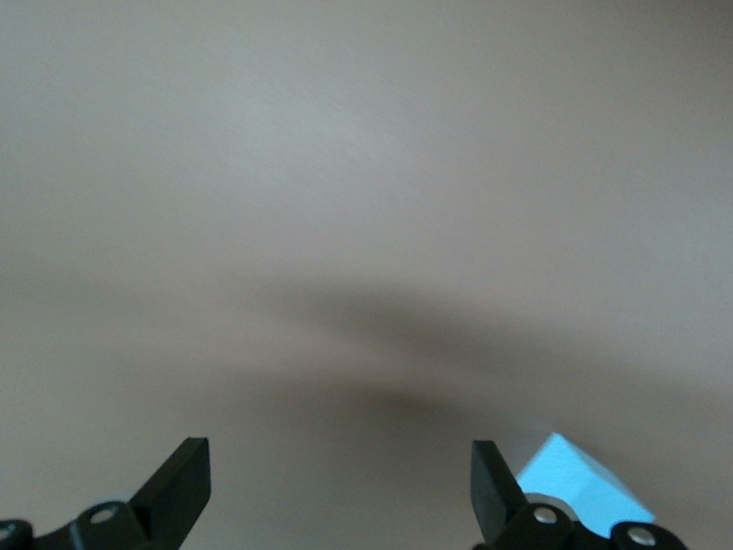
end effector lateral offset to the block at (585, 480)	right by 0.18 m
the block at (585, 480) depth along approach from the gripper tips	0.17 m
